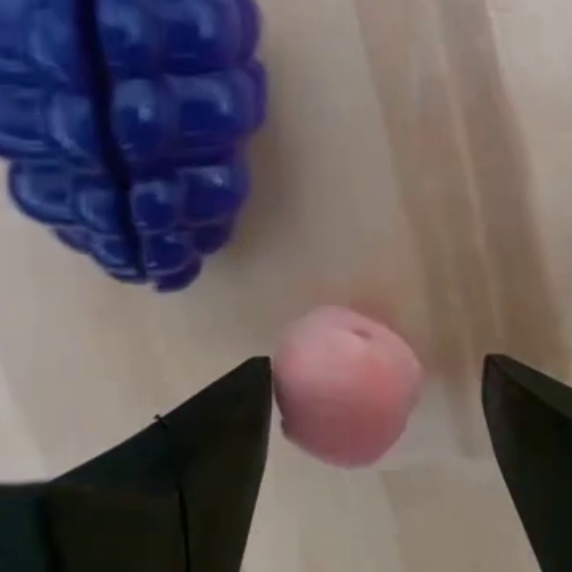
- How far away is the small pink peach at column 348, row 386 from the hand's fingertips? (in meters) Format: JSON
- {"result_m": 0.010}
